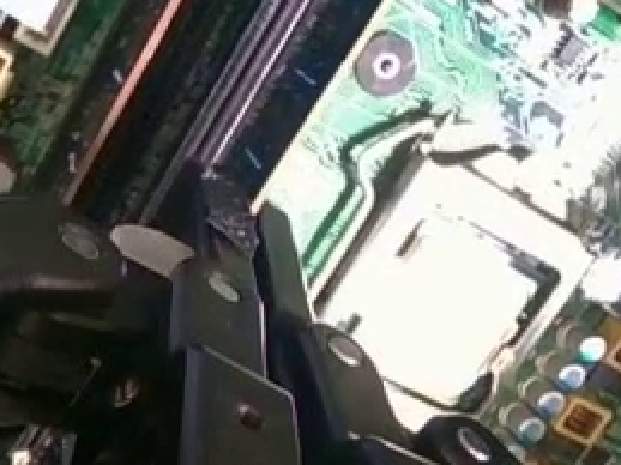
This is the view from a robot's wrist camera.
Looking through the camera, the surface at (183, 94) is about 167mm away.
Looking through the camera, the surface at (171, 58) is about 166mm away.
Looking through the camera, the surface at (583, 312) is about 212mm away.
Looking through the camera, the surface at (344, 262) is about 194mm away.
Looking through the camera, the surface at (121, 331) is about 112mm away.
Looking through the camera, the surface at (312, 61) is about 162mm away.
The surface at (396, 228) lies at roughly 193mm from the camera.
